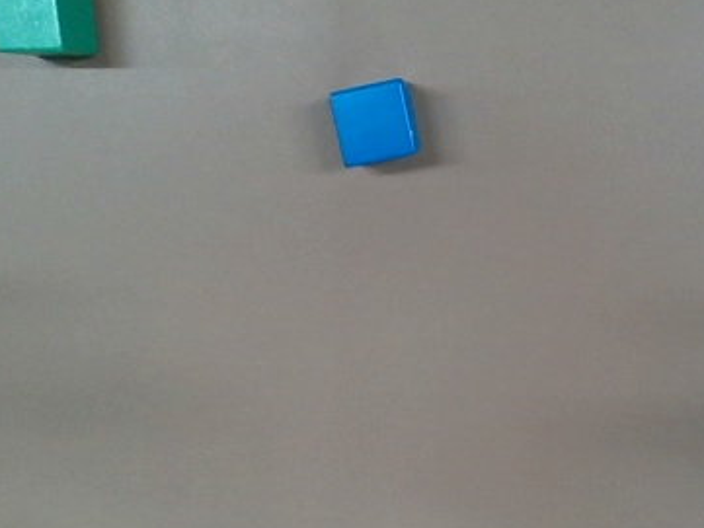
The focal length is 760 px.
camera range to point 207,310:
60.6 cm
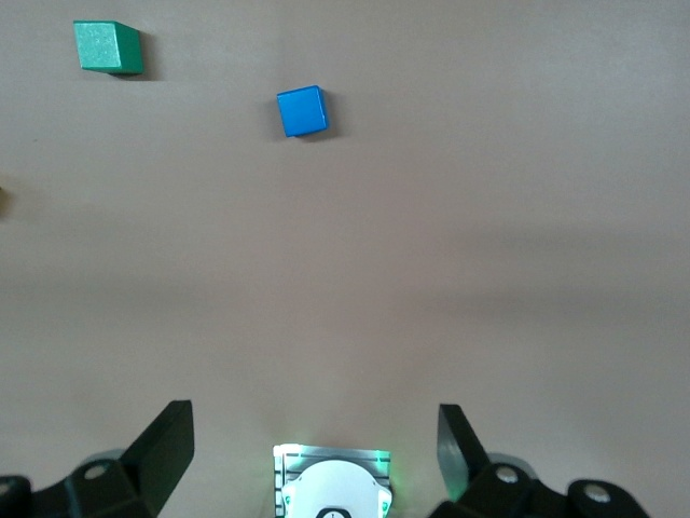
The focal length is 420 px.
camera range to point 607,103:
51.0 cm
